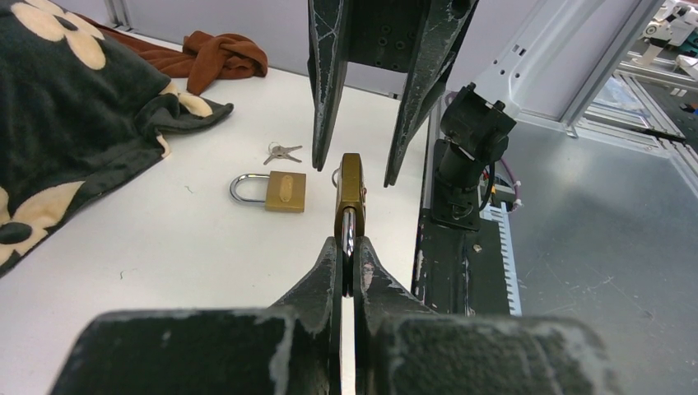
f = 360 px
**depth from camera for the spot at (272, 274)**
40.0cm

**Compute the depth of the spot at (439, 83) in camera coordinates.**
20.0cm

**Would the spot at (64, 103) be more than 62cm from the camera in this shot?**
no

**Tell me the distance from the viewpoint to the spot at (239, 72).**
66.7cm

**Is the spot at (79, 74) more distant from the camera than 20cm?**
yes

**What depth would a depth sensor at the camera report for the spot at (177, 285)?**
37.2cm

